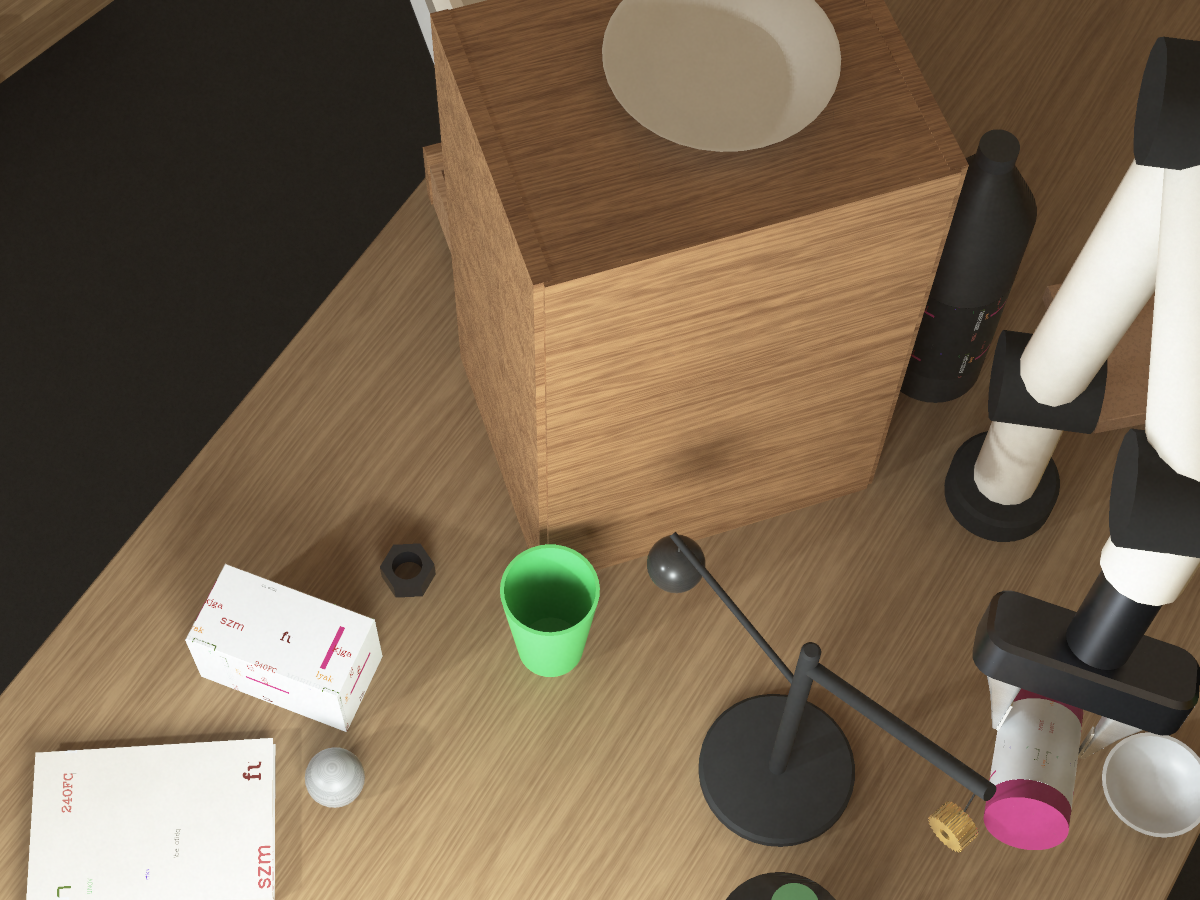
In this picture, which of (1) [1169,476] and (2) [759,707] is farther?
(2) [759,707]

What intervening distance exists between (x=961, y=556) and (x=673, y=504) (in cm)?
25.7

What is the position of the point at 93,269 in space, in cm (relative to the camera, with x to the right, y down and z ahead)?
(-63.9, -22.8, 251.8)

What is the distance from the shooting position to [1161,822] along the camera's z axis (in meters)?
1.549

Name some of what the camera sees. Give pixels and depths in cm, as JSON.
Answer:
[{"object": "nut", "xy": [404, 556], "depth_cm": 163.7}, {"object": "bottle", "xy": [1034, 772], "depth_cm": 129.8}]

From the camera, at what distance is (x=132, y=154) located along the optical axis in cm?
260.1

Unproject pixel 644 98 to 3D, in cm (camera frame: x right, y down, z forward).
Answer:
(2.9, -22.8, 129.2)

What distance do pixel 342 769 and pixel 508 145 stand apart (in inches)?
20.26

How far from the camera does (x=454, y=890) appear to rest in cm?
152.1

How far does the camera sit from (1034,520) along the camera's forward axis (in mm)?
1639

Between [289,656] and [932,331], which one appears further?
[932,331]

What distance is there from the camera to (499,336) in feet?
4.778

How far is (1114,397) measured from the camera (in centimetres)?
170.7

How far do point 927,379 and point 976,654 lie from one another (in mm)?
453

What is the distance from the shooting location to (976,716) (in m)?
1.593

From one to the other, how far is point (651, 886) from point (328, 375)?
525mm

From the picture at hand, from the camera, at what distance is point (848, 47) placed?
1330mm
